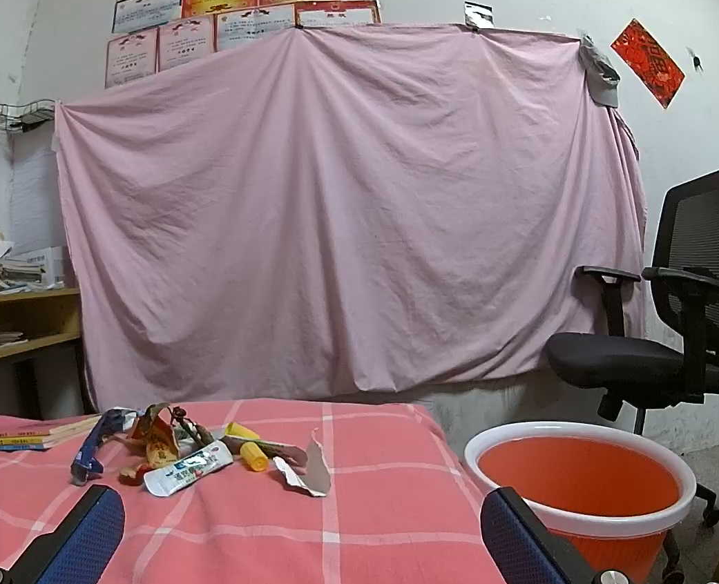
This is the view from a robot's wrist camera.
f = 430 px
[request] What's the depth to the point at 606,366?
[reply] about 79.2 cm
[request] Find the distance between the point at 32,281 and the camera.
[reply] about 98.2 cm
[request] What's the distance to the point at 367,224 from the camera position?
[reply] about 117.4 cm
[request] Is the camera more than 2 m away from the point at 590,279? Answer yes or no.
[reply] no
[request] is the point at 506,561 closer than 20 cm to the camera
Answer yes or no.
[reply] yes
